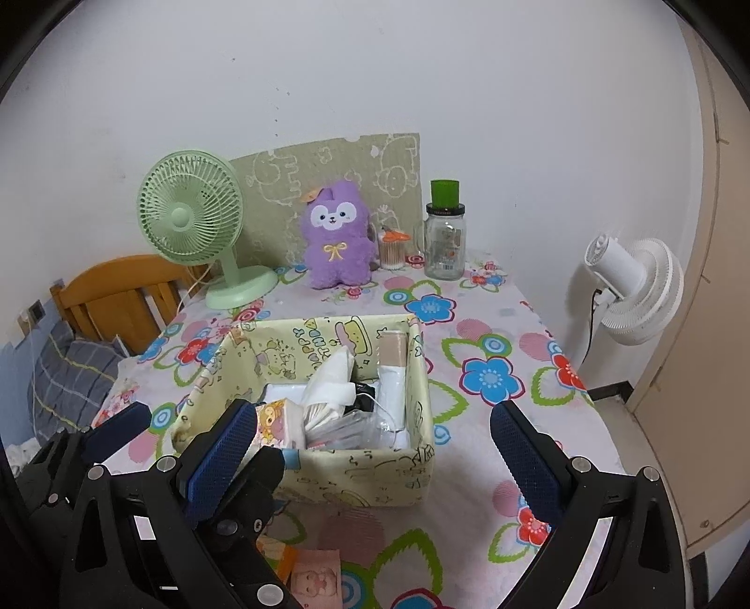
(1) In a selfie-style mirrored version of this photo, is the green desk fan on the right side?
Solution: yes
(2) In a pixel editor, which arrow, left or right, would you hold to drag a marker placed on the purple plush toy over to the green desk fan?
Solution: left
